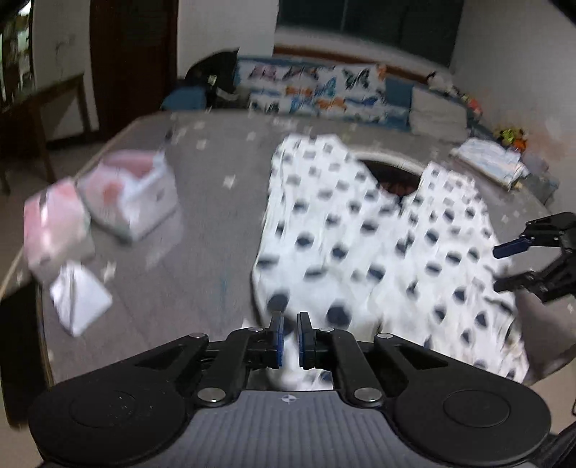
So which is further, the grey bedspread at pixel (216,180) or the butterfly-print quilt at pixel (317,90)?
the butterfly-print quilt
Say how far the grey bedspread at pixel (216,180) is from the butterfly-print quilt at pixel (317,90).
170.8 centimeters
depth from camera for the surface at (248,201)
35.7 centimeters
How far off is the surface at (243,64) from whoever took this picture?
158.3 centimeters
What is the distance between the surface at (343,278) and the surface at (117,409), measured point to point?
22.6 centimeters
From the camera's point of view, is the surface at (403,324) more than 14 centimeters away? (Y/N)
Y
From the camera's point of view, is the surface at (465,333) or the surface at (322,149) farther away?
the surface at (322,149)
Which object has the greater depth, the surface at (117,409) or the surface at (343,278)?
the surface at (343,278)
